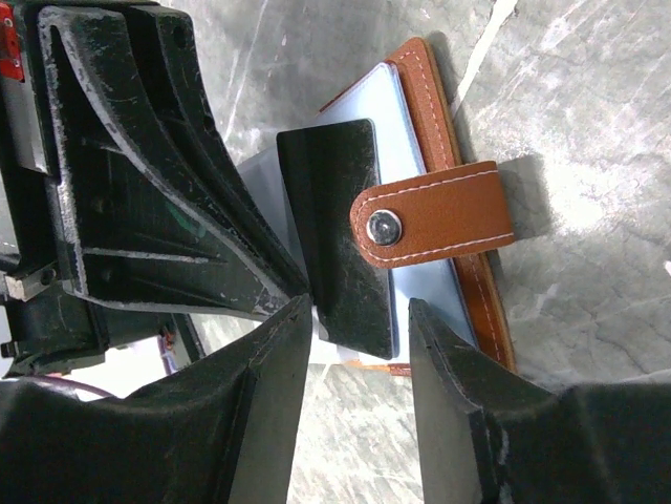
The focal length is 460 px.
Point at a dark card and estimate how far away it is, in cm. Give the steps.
Pixel: (326, 152)
Edges: (323, 127), (353, 348)
Span in pixels = √((353 - 323)² + (348 - 127)²) = 223 px
Actual span ≈ 8.3 cm
Distance = focal length · actual span / span in pixels = 460 · 8.3 / 223 = 17.1 cm
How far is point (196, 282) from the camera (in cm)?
17.6
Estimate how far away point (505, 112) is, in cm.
11.6
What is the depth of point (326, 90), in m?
0.178
